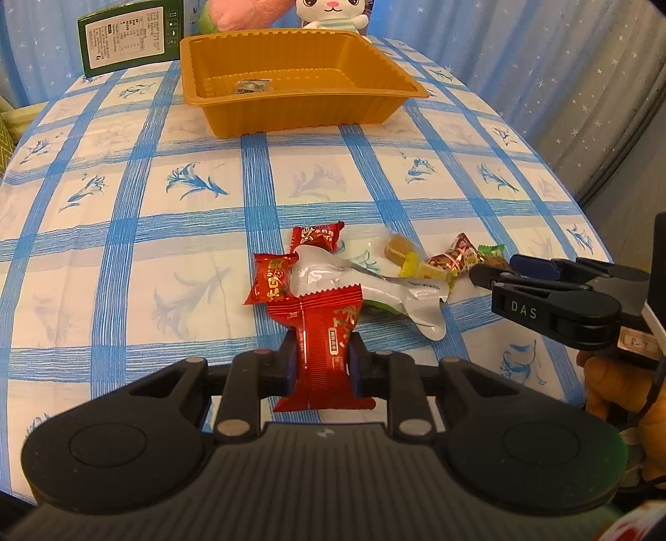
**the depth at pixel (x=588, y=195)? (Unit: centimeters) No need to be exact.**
94 cm

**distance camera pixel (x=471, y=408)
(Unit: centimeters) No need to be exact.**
6 cm

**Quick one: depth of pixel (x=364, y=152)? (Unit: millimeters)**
322 mm

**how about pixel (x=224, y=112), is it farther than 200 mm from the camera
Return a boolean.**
true

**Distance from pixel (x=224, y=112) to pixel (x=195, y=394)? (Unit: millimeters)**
266 mm

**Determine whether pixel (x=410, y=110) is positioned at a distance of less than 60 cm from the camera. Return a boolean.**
true

